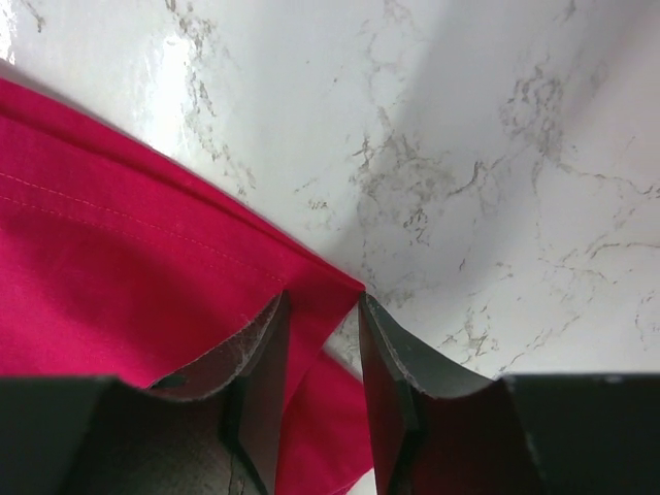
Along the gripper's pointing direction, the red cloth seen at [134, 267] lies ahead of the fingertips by 0.9cm.
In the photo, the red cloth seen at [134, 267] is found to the left of the gripper.
